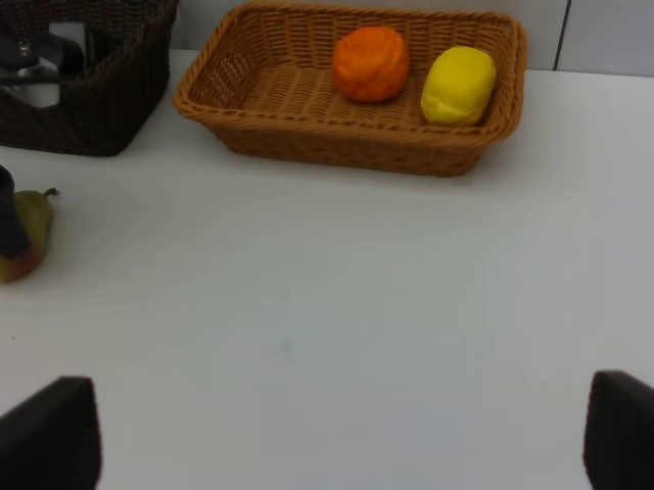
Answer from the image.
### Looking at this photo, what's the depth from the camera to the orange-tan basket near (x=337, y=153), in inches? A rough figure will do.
approx. 21 inches

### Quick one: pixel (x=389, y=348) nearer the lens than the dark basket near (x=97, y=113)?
yep

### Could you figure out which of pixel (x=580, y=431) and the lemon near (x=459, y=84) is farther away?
the lemon near (x=459, y=84)

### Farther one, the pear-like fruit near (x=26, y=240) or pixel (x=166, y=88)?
pixel (x=166, y=88)

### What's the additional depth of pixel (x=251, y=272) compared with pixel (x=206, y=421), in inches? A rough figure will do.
approx. 3 inches

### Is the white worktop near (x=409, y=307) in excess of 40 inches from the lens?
nope

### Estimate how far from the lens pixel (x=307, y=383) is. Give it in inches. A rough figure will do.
approx. 17 inches

